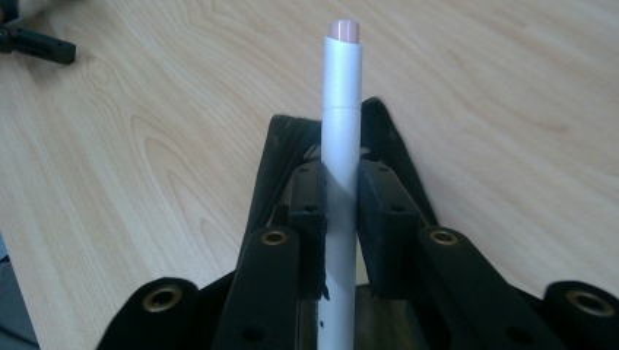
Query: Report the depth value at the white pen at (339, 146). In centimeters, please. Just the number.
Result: 9.9
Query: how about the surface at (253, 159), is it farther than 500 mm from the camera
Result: no
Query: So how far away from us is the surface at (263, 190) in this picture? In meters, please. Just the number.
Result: 0.141
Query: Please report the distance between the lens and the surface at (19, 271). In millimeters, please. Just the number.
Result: 223
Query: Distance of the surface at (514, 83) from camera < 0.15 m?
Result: no
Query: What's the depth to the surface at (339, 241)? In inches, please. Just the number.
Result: 4.0
